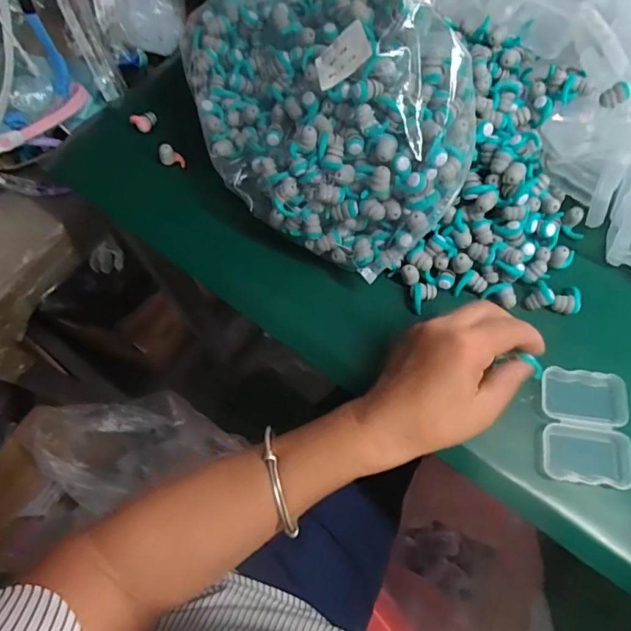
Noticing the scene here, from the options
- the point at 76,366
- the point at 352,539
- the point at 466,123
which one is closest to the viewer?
the point at 466,123

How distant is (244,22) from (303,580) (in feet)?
1.52

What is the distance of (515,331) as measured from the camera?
0.29 meters

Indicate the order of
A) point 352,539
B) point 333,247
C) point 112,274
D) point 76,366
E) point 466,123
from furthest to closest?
point 76,366 > point 112,274 > point 352,539 > point 333,247 > point 466,123

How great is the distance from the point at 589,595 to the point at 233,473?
87.4cm

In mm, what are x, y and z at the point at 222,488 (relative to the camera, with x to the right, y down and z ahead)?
(-56, 105, 289)

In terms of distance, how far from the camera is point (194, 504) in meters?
0.28

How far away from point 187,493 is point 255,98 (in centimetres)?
30.0

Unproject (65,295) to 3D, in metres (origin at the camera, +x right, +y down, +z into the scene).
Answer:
(-0.410, -0.033, 0.789)

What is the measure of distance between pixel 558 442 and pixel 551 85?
0.26 m

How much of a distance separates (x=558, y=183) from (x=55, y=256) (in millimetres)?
489

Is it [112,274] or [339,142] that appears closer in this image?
[339,142]

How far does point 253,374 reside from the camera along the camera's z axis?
1124 millimetres

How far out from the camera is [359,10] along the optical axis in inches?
12.81

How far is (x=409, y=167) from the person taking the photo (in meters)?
0.33

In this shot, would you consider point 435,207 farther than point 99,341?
No

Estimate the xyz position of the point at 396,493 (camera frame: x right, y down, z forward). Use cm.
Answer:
(8.2, 18.0, 48.8)

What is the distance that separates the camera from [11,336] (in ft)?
1.72

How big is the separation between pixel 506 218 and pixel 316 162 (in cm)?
14.4

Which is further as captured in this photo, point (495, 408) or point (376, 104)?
point (376, 104)

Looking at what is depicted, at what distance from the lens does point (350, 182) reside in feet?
1.11

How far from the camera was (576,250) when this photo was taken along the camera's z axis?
0.40 m

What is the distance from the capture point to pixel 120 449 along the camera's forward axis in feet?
3.19
